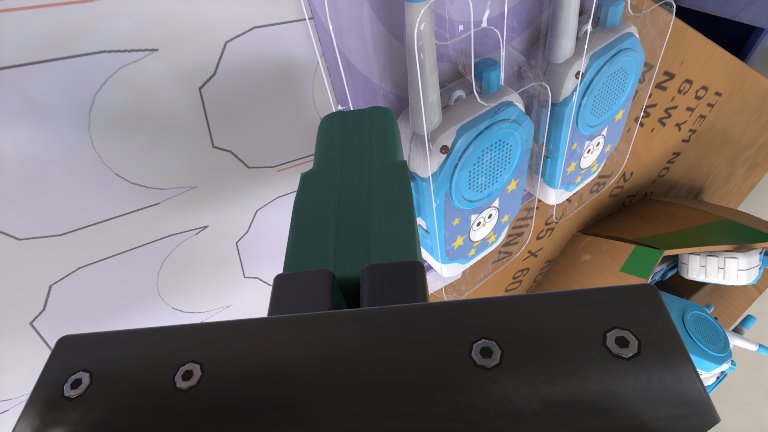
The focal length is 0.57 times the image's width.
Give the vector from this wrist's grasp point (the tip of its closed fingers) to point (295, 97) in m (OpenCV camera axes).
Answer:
(-0.023, -0.021, 0.008)

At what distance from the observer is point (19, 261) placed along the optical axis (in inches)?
4.66

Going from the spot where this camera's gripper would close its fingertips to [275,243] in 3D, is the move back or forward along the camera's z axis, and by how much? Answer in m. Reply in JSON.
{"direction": "forward", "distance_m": 0.039}

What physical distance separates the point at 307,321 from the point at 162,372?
0.074 ft

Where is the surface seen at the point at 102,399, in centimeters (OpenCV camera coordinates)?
(-4.1, 2.7, 6.6)

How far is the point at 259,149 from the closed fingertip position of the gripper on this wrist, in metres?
0.037

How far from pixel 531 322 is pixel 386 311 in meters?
0.021

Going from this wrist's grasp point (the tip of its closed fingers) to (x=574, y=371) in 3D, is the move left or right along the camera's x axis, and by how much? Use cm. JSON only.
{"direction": "right", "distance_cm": 2.9}

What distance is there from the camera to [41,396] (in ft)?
0.222

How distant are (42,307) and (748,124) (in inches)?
24.41

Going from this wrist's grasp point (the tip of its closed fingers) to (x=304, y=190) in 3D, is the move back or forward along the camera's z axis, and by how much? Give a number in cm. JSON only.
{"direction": "back", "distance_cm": 3.2}

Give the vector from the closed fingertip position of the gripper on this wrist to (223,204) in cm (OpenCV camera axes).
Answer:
(-4.8, 1.2, 1.5)

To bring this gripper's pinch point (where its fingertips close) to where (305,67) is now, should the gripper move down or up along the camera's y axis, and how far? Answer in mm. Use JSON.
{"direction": "up", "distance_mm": 29}

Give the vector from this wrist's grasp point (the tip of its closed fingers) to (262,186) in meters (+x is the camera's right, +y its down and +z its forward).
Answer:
(-0.036, 0.006, 0.020)

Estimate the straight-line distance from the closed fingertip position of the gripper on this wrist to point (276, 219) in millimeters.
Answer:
50

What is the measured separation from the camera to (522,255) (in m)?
0.322

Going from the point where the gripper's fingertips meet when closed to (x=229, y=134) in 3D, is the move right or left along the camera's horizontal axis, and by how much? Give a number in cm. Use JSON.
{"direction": "left", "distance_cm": 4.1}

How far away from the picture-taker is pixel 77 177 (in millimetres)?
115

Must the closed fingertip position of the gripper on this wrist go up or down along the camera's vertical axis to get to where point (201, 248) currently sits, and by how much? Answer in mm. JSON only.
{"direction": "down", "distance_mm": 27}

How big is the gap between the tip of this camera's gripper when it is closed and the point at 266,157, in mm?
37
